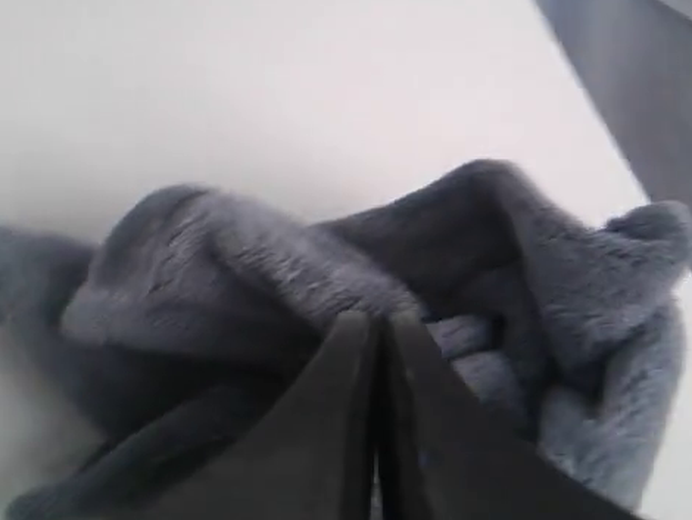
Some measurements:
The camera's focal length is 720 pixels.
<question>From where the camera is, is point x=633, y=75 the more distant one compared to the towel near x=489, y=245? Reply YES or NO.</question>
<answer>YES</answer>
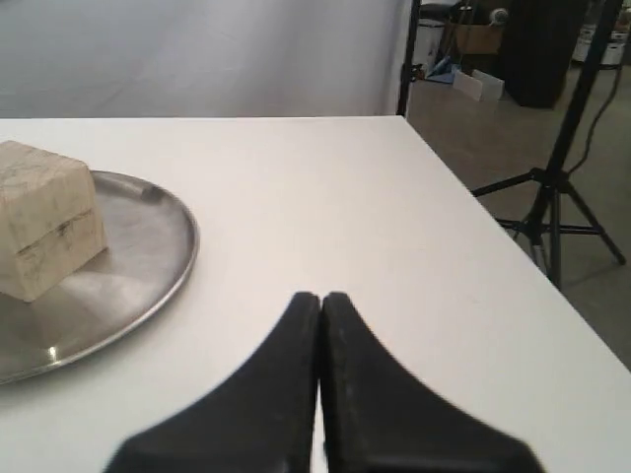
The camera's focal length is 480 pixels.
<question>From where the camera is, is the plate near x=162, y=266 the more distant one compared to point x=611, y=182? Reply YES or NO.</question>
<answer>NO</answer>
